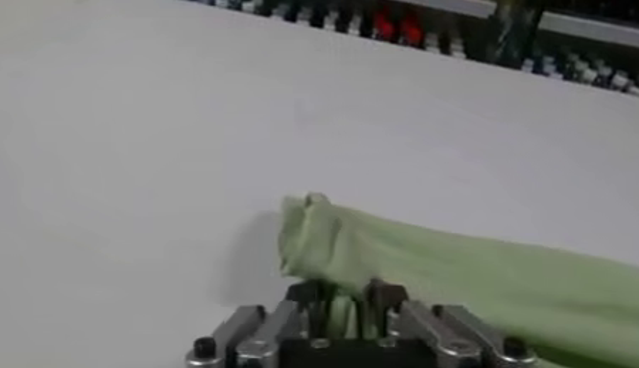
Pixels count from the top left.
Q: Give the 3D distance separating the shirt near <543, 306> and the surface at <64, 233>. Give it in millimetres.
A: 284 millimetres
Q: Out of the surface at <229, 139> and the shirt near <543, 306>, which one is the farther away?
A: the surface at <229, 139>
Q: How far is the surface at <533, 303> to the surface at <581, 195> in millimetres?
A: 143 millimetres
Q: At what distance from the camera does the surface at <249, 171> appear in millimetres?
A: 337 millimetres
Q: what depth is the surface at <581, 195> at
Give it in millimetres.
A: 374 millimetres
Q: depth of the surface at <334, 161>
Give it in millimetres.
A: 361 millimetres
